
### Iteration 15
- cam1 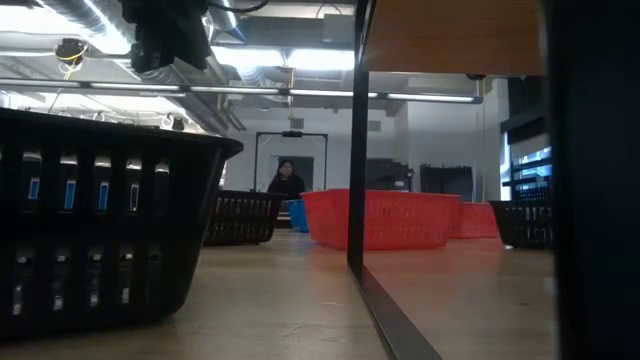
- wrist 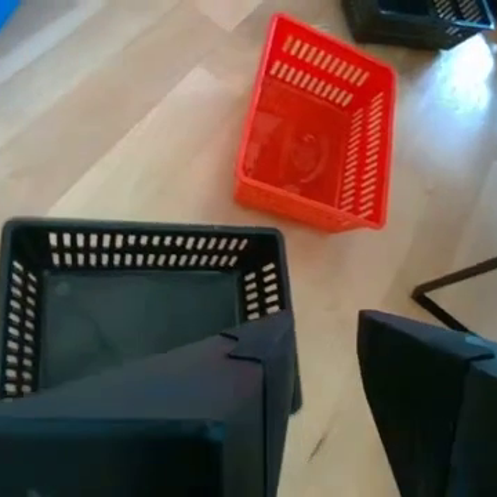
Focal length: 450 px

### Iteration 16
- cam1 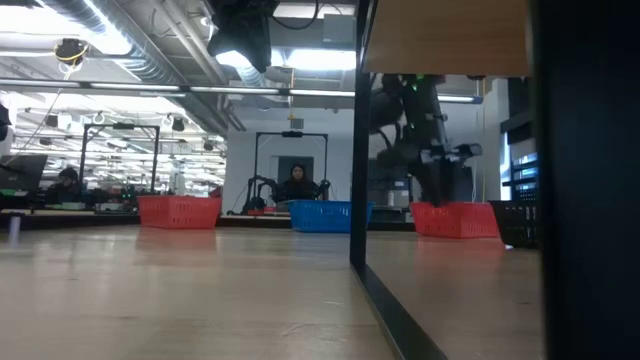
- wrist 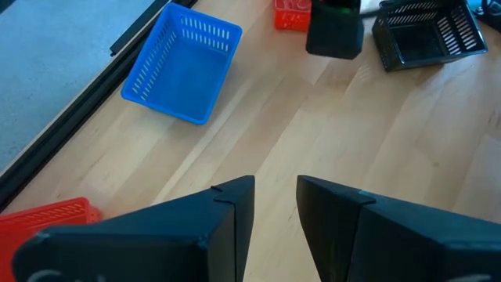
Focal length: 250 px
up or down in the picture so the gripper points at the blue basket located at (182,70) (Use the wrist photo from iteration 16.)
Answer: up
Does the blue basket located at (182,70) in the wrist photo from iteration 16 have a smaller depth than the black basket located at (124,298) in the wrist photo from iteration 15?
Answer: no
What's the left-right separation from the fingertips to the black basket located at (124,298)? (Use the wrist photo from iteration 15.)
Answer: left 11.3cm
